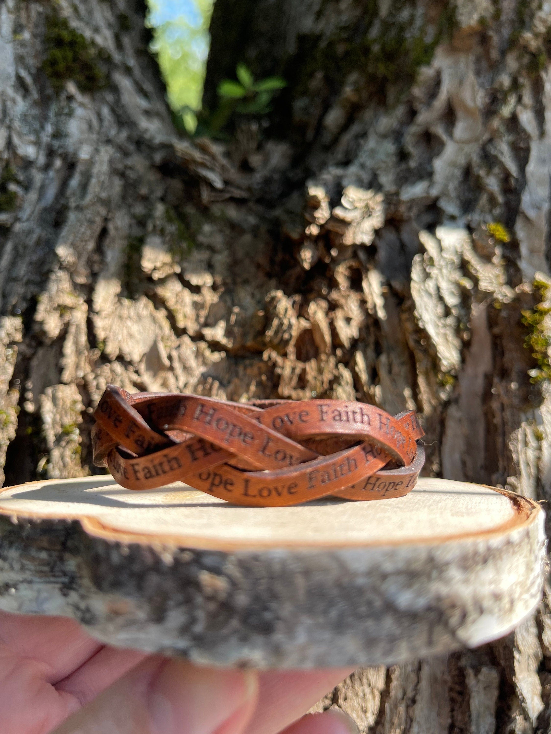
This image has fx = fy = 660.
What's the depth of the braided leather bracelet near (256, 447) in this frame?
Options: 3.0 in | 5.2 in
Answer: 5.2 in
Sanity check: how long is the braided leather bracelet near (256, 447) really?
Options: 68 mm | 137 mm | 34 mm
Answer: 68 mm
